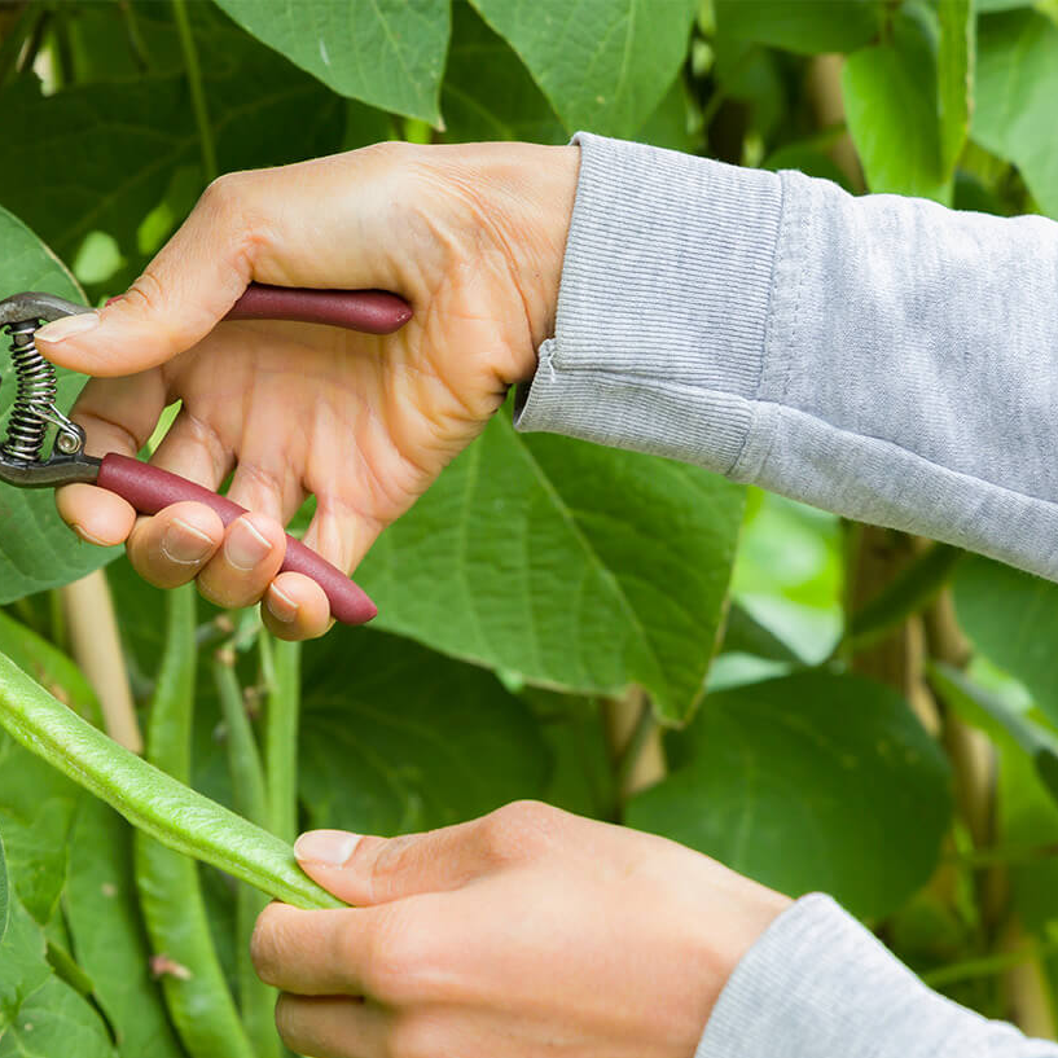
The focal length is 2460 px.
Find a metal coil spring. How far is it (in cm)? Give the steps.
Pixel: (30, 396)
Edge pixels: (29, 459), (30, 321)
Size in the image = sqrt((30 - 29)**2 + (459 - 321)**2) = 138 px
Physical size ~ 3.9 cm
Depth = focal length * physical size / size in the image = 2460 * 3.9 / 138 = 69.5 cm
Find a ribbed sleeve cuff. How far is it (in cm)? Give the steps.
Pixel: (659, 306)
Edge pixels: (640, 447), (683, 154)
Size in the image = sqrt((683 - 640)**2 + (447 - 154)**2) = 296 px
Physical size ~ 9.0 cm
Depth = focal length * physical size / size in the image = 2460 * 9.0 / 296 = 74.8 cm
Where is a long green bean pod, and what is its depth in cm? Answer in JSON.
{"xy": [203, 966], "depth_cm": 84.3}
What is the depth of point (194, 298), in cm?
71.6
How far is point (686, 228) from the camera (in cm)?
74.9
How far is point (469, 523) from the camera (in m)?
0.91
